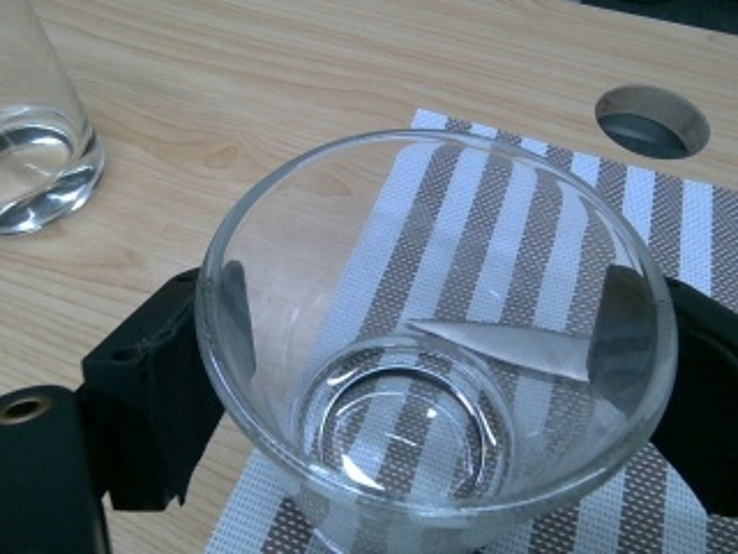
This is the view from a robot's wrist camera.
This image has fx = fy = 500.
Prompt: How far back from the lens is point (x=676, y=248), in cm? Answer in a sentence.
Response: The distance from the camera to point (x=676, y=248) is 18.7 cm.

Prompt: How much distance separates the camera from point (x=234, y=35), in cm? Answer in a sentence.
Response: Point (x=234, y=35) appears at a camera distance of 26.3 cm.

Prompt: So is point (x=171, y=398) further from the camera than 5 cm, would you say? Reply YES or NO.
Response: YES

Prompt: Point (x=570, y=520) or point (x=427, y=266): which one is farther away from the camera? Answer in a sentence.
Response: Of point (x=570, y=520) and point (x=427, y=266), the more distant from the viewpoint is point (x=570, y=520).

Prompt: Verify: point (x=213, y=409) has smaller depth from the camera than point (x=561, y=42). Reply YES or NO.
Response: YES

